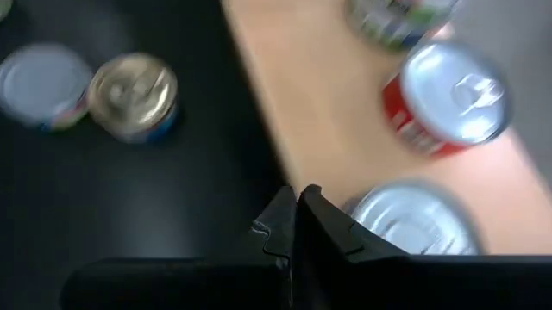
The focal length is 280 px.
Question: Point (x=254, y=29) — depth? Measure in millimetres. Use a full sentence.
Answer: Relative to the camera, point (x=254, y=29) sits at a depth of 220mm.

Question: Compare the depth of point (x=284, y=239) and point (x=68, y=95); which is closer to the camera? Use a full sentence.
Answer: Comparing how far point (x=284, y=239) and point (x=68, y=95) are from the camera, the nearer is point (x=284, y=239).

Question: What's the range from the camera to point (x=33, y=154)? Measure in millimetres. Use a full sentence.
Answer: Seen from the camera, point (x=33, y=154) lies at a depth of 300mm.

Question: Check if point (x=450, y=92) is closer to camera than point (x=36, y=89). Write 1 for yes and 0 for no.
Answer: 1

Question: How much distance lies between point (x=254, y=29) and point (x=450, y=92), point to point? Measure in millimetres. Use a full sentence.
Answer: Measured in 3D, the distance from point (x=254, y=29) to point (x=450, y=92) is 150mm.

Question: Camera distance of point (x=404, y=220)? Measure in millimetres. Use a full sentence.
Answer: The photo places point (x=404, y=220) at a depth of 161mm.

